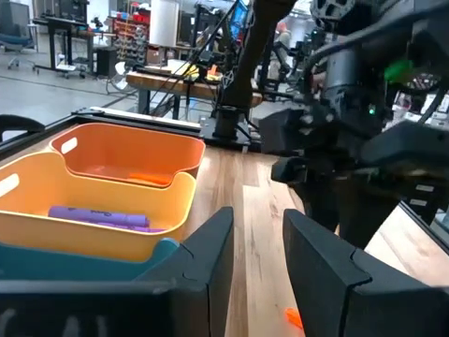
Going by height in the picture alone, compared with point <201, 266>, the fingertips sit higher.
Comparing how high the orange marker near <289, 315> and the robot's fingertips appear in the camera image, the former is lower.
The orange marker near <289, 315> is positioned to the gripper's right.
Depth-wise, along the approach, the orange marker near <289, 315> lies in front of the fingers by 5.6 in.
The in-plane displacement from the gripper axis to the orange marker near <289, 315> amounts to 1.7 in to the right and 7.3 in down.
